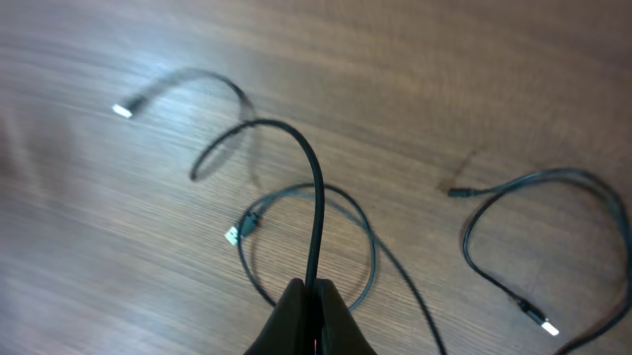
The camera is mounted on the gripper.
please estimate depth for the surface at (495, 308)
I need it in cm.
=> approximately 26.4 centimeters
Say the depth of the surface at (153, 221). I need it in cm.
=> approximately 30.1 centimeters
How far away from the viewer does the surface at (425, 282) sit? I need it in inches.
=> approximately 10.7 inches
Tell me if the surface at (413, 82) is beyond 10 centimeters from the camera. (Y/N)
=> Y
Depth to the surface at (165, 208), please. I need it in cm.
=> approximately 30.0 centimeters
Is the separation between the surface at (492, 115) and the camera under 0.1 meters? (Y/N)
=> N
